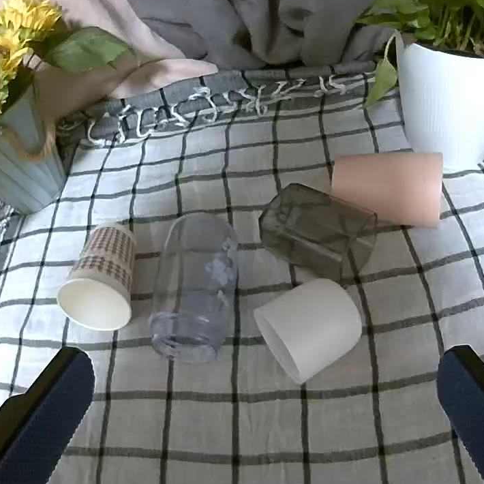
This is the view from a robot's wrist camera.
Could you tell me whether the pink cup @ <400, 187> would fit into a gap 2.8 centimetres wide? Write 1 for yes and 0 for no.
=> 0
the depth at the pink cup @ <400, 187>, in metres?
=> Its depth is about 0.368 metres.
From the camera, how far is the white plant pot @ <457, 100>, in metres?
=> 0.367 metres, roughly.
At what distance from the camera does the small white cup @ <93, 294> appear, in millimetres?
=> Roughly 351 millimetres from the viewpoint.
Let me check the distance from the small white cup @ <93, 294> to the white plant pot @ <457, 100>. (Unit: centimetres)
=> Somewhere around 38.9 centimetres.
